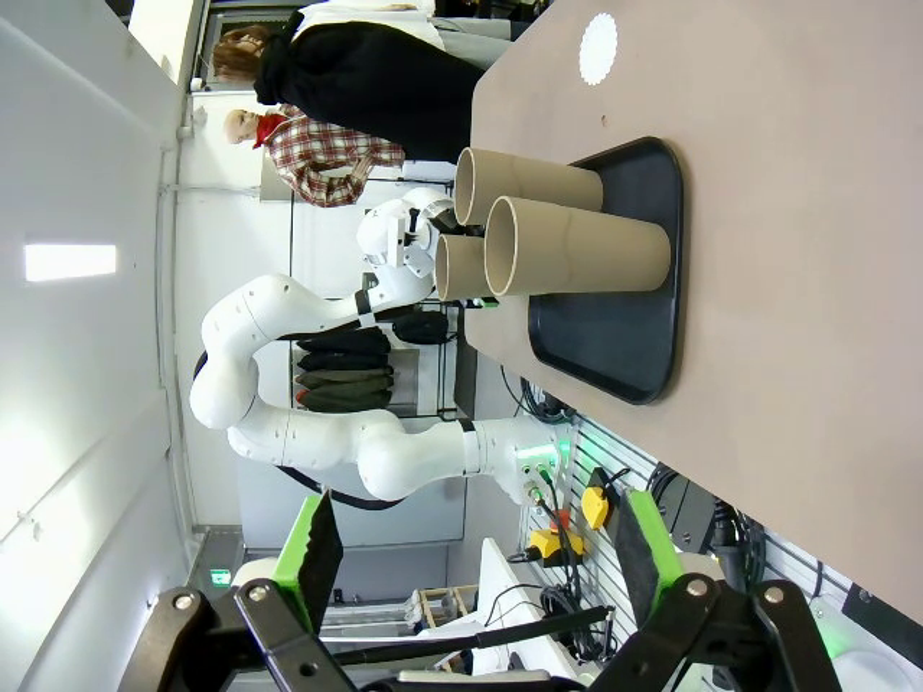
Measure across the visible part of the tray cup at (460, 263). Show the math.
Real span ≈ 7.8 cm
Endpoints: (458, 236), (464, 297)
Span in the image = √((464 - 458)² + (297 - 236)²) = 61 px
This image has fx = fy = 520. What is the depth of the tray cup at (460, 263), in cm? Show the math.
Depth = focal length · real span / span in the image = 520 · 7.8 / 61 = 66.5 cm
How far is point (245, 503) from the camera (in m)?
4.014
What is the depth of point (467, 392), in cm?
427.3
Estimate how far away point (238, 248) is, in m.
4.047
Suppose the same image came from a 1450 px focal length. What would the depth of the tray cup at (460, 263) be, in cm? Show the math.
Depth = focal length · real span / span in the image = 1450 · 7.8 / 61 = 185.4 cm
